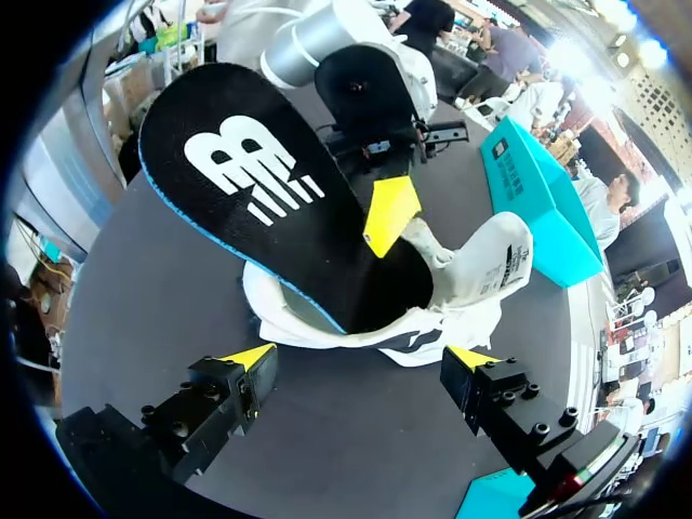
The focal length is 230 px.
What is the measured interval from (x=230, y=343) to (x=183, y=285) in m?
0.086

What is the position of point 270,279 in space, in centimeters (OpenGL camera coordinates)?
(-5.5, -0.8, -13.2)

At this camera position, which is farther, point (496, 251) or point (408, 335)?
point (408, 335)

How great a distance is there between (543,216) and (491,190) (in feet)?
0.597

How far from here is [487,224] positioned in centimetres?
15.9

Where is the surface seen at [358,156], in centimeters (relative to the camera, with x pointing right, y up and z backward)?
(-0.2, 8.3, -15.8)

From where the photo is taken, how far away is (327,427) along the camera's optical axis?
18.8 centimetres

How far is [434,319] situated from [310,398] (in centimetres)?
14.4

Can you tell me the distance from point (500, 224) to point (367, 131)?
0.123 metres

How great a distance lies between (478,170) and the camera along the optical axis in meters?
0.465

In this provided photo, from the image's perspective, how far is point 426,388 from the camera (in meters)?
0.234

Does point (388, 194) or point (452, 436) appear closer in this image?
point (388, 194)

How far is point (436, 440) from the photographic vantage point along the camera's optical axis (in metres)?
0.209

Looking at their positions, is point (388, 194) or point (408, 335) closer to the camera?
point (388, 194)

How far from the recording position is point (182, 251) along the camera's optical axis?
0.208 meters

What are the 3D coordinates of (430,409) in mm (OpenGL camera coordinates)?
(84, -172, -225)

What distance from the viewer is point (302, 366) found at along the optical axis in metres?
0.208

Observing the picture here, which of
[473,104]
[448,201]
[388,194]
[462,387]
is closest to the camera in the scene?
[462,387]

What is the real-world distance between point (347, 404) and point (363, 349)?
64 mm

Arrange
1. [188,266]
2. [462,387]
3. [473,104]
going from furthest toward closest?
[473,104], [188,266], [462,387]

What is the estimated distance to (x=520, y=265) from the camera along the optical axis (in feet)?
0.405

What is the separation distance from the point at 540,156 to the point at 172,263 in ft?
2.864

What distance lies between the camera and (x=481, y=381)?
2.57 inches
